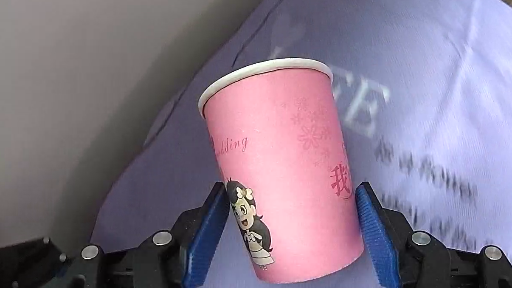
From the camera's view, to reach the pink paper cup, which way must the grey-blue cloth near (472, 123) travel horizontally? left
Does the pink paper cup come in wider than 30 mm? yes
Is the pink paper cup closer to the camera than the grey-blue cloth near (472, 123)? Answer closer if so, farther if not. closer
